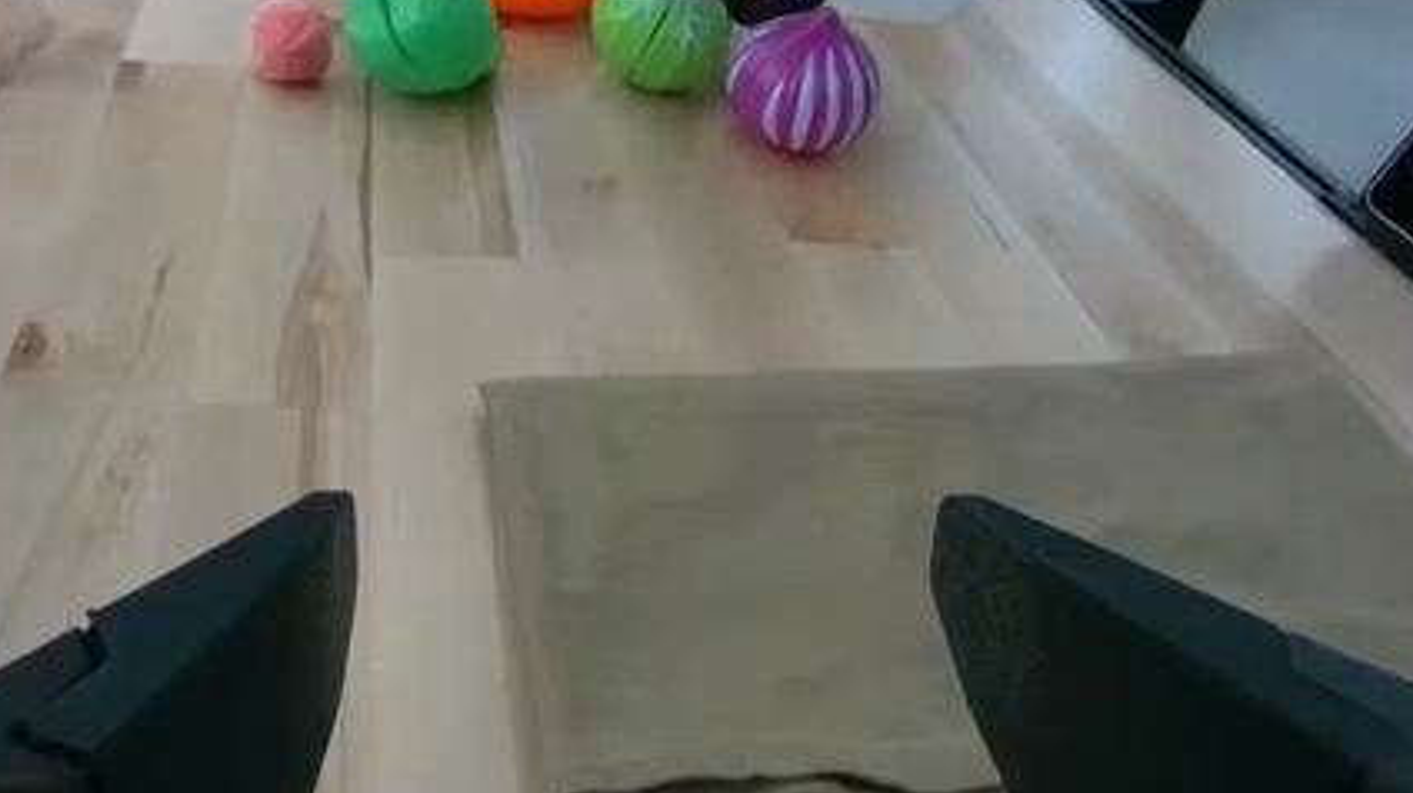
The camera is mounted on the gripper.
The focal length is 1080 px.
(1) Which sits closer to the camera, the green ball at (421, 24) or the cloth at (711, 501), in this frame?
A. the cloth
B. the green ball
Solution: A.
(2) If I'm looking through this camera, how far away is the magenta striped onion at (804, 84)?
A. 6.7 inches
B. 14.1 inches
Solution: B.
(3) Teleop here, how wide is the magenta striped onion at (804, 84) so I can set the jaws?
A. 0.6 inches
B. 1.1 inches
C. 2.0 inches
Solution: C.
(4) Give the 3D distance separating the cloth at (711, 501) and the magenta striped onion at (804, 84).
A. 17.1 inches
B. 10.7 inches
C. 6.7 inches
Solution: C.
